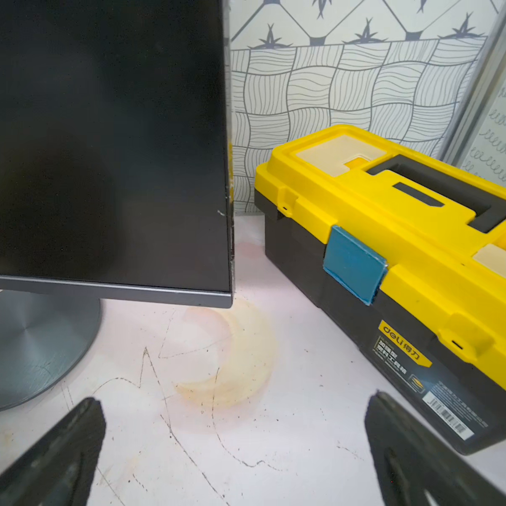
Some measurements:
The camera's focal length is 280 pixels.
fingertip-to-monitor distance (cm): 15.9
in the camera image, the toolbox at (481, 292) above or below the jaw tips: above
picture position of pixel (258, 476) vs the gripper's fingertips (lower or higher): lower
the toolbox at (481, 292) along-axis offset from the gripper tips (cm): 10.8
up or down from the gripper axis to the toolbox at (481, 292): down
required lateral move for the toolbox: right
